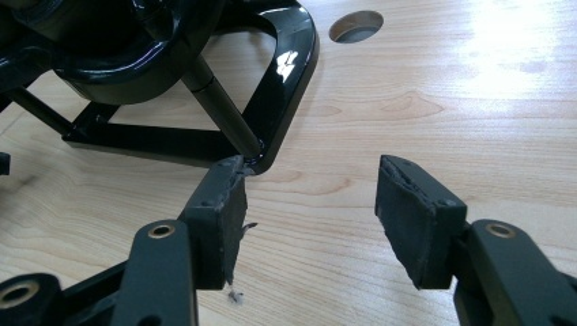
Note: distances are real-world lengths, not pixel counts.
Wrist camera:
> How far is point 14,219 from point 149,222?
~17.5 centimetres.
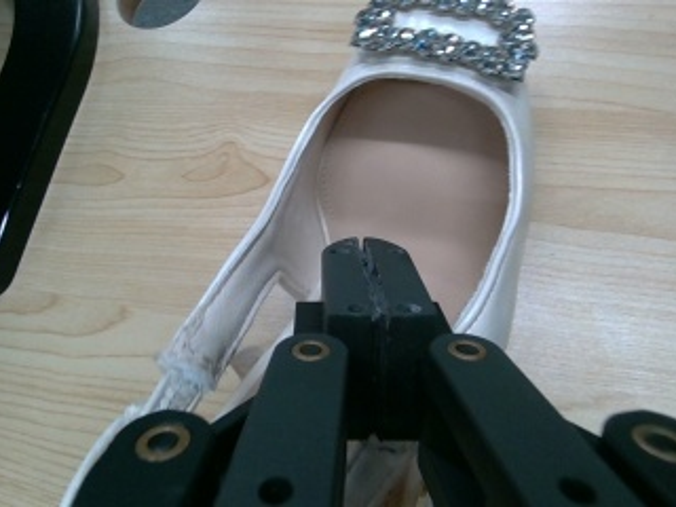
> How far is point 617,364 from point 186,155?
~18.0 centimetres.
